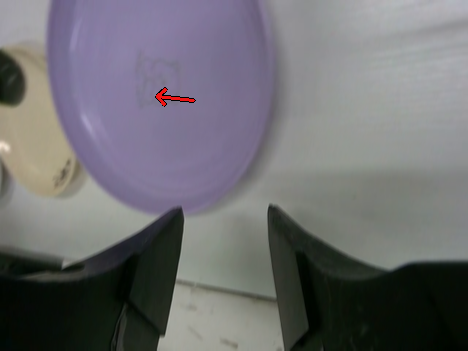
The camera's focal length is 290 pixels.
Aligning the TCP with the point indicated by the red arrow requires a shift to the left.
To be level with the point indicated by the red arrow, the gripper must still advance 109 millimeters.
